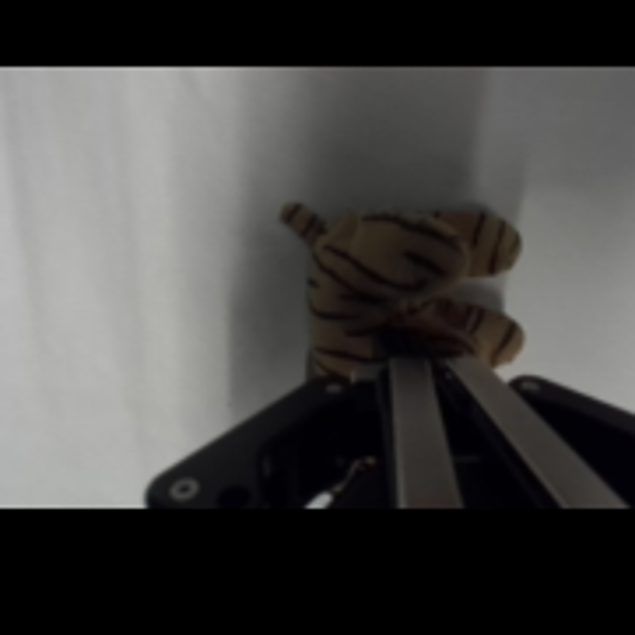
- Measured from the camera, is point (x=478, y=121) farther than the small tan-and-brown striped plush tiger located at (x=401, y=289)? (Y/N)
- Y
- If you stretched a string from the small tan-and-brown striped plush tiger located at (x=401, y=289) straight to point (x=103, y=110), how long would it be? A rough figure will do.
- 15 centimeters
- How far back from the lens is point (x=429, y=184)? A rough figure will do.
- 19 centimeters
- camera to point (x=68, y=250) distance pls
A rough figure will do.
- 21 centimeters
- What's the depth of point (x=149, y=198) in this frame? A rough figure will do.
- 20 centimeters
